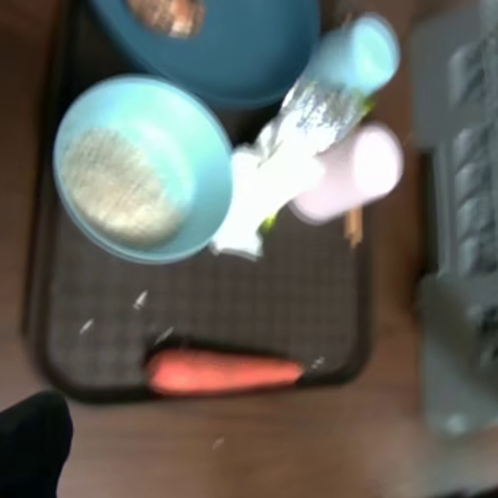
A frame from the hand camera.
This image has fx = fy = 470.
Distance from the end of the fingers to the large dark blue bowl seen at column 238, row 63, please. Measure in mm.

Right now, the large dark blue bowl seen at column 238, row 63 is 371 millimetres from the gripper tips.

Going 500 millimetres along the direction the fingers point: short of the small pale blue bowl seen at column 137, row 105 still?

No

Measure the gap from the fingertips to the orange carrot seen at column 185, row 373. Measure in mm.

The separation between the fingertips and the orange carrot seen at column 185, row 373 measures 247 millimetres.

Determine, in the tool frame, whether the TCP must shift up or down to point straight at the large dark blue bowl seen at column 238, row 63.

In the gripper frame, pointing straight at the large dark blue bowl seen at column 238, row 63 requires the gripper to move up.

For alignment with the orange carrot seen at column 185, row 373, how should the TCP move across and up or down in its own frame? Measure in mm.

The in-plane displacement from the gripper axis to the orange carrot seen at column 185, row 373 amounts to 77 millimetres left and 146 millimetres down.

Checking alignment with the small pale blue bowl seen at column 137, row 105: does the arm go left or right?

Horizontally, the small pale blue bowl seen at column 137, row 105 is offset from the gripper to the left.

